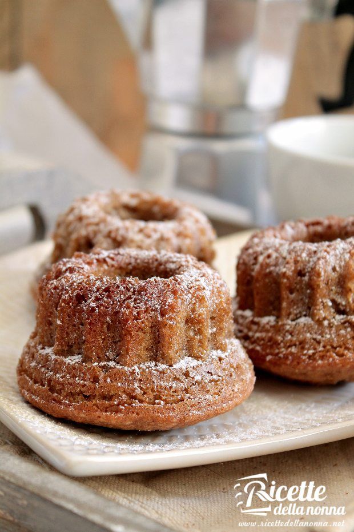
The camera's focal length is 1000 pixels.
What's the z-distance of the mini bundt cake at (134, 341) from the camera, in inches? Around 14 inches
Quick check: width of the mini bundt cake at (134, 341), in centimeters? Around 8 centimeters
